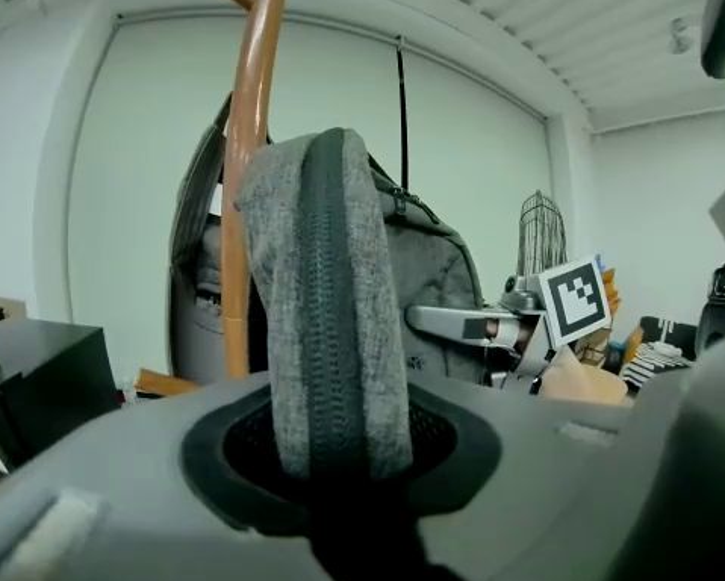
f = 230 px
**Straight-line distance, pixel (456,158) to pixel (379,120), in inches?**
around 22.3 inches

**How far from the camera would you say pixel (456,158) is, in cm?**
around 127.3 centimeters

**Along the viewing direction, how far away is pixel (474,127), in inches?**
around 51.4 inches

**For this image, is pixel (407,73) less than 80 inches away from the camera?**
yes

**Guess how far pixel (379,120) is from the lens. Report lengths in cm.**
around 103.6 centimeters

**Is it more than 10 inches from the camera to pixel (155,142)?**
yes

